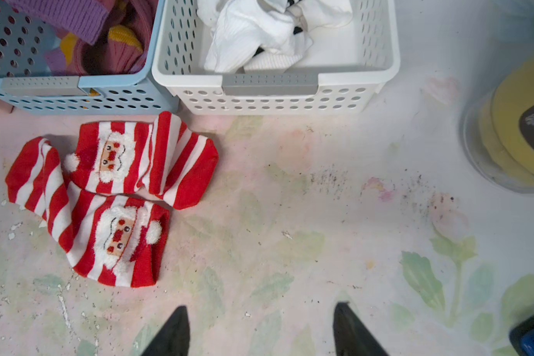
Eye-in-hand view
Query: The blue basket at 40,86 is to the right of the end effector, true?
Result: No
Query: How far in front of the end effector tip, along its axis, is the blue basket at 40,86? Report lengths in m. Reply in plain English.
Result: The axial distance from the jaws to the blue basket at 40,86 is 0.183 m.
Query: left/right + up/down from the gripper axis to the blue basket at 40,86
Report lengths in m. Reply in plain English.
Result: The in-plane displacement from the gripper axis to the blue basket at 40,86 amounts to 0.201 m to the left and 0.042 m up.
